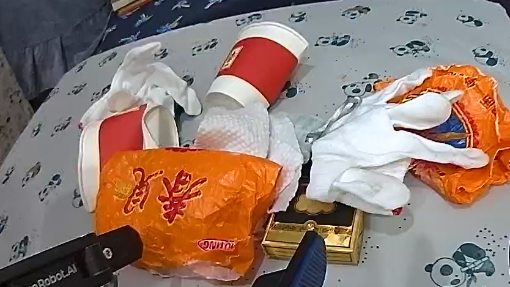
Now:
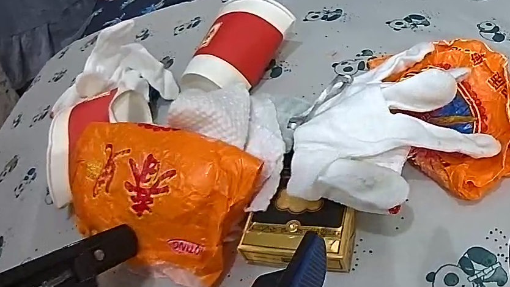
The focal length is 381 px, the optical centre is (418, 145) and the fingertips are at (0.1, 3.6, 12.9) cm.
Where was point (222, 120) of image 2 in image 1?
[246, 136]
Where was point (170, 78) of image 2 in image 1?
[193, 95]
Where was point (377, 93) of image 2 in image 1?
[383, 113]
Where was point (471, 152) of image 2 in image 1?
[463, 163]
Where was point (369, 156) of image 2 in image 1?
[376, 167]
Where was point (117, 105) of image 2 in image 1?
[148, 119]
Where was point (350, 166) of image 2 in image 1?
[360, 175]
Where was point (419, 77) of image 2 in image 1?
[419, 99]
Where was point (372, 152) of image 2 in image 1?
[378, 163]
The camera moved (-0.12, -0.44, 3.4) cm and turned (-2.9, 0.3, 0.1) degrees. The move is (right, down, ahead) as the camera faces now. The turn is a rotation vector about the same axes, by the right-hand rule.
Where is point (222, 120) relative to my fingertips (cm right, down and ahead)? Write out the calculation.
Same point in image 1: (246, 136)
Lens distortion: too large to triangulate
Depth by eye ≈ 19.2 cm
Right of the camera ≈ -10.9 cm
Down from the camera ≈ -1.4 cm
Offset = (right, down, depth) - fingertips = (-10.9, -1.4, 19.2) - (0.1, 3.6, 12.9) = (-11.0, -5.0, 6.3) cm
Between the fingers? no
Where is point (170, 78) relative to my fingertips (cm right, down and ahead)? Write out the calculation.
Same point in image 1: (193, 95)
Lens distortion: too large to triangulate
Depth by eye ≈ 26.3 cm
Right of the camera ≈ -20.5 cm
Down from the camera ≈ -5.5 cm
Offset = (right, down, depth) - fingertips = (-20.5, -5.5, 26.3) - (0.1, 3.6, 12.9) = (-20.6, -9.1, 13.4) cm
Between the fingers? no
